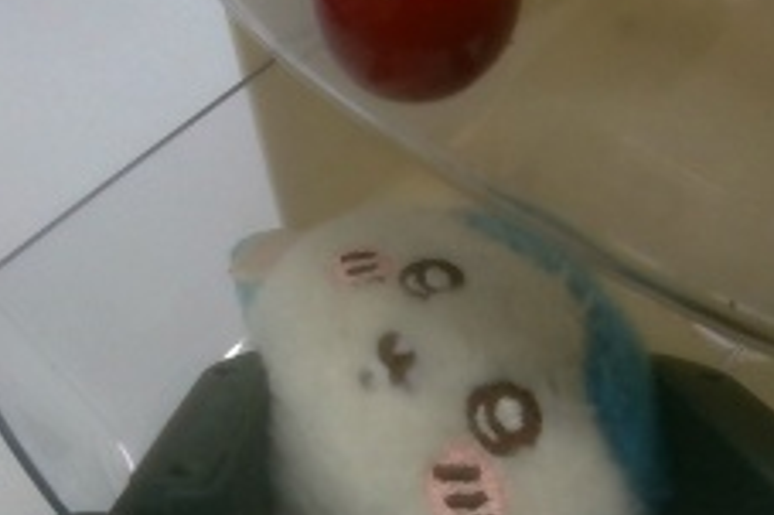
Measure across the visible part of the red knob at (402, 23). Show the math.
Physical span: about 1.6 cm
Opposite edges: (322, 23), (513, 23)
Span in pixels = 513 - 322 = 191 px
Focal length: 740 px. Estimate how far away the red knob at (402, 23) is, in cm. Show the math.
Depth = focal length * physical span / span in pixels = 740 * 1.6 / 191 = 6.2 cm
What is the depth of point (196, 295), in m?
0.215
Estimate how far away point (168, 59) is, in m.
0.263
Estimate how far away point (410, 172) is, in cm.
20.2
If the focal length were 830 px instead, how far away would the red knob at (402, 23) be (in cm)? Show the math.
Depth = focal length * physical span / span in pixels = 830 * 1.6 / 191 = 7.0 cm
